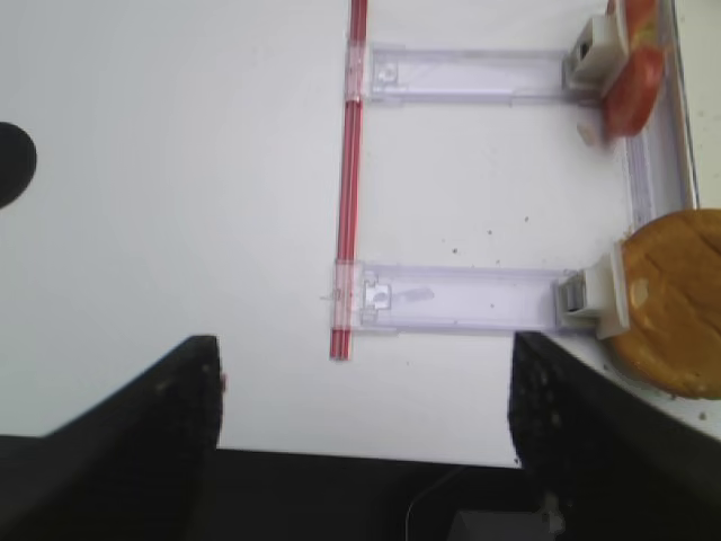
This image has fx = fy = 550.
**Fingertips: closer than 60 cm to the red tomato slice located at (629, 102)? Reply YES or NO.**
YES.

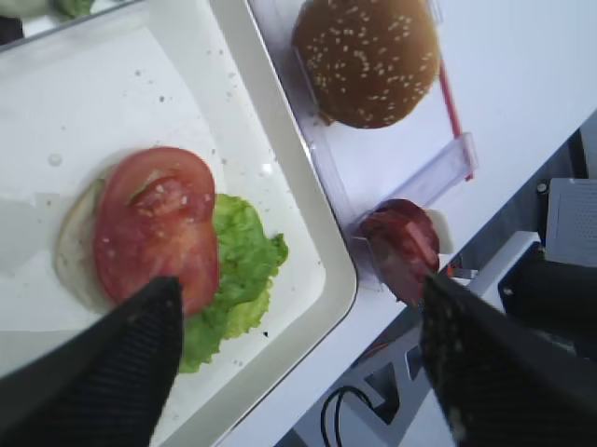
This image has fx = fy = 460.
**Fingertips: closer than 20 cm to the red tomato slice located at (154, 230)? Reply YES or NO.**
YES.

